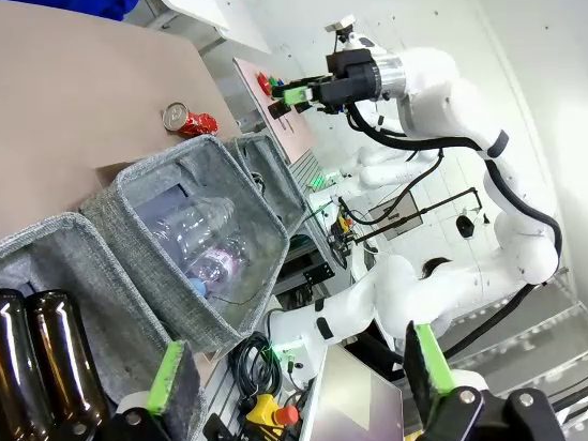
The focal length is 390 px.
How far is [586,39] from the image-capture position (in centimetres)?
188.3

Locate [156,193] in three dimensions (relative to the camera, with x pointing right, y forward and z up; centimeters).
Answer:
(-19.8, 53.9, 4.1)

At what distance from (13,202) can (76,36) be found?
13.54 inches

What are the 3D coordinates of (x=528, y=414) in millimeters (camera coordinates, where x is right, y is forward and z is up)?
(64, 82, -51)

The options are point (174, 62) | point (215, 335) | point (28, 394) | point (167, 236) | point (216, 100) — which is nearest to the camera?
point (28, 394)

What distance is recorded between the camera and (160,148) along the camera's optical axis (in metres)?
0.615

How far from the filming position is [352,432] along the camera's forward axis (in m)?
0.923

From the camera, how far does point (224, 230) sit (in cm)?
64.6

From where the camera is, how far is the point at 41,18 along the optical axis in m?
0.433

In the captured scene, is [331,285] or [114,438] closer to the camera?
[114,438]

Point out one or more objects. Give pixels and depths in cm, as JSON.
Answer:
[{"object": "red can", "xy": [182, 118], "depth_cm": 65.3}]

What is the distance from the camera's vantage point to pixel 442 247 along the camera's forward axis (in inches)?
148.43

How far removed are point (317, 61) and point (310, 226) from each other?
213.8cm

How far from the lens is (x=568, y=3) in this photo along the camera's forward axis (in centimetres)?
186.0

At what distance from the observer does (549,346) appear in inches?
128.92

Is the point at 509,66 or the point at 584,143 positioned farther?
the point at 509,66

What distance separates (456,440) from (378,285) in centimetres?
80.7

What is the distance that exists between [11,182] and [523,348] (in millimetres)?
4360
